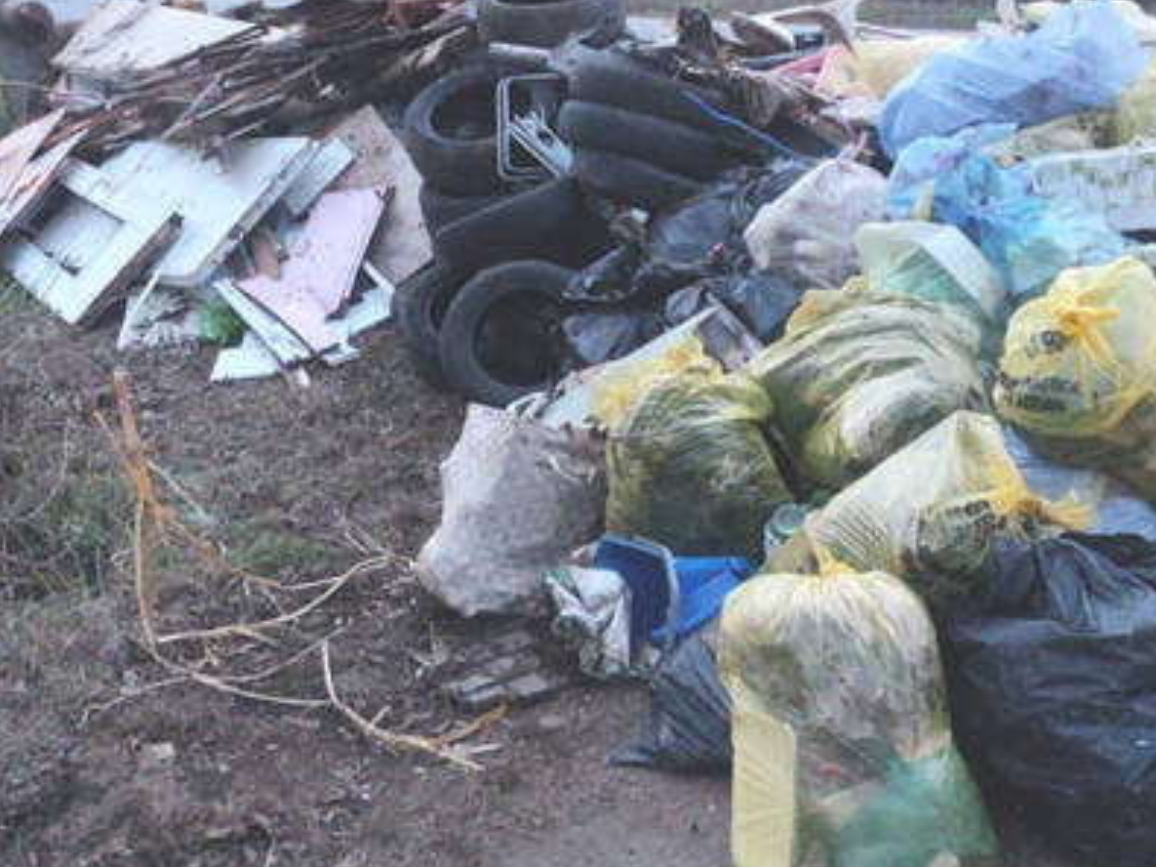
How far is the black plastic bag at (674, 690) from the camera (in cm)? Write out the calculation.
Opposite edges: (710, 623), (710, 775)
Actual span ≈ 31.5 cm
Span in the image = 775 - 623 = 152 px
Focal length ≈ 1540 px
Distance from the camera = focal length · actual span / span in the image = 1540 · 31.5 / 152 = 319.1 cm
